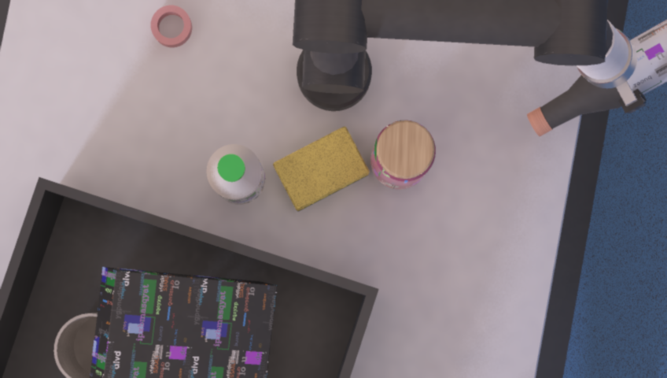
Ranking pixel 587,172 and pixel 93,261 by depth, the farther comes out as pixel 587,172.
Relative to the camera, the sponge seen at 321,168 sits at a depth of 1.70 m.
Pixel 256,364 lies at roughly 1.61 m from the camera.
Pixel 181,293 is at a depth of 1.57 m.
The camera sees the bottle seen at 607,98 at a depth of 1.60 m.
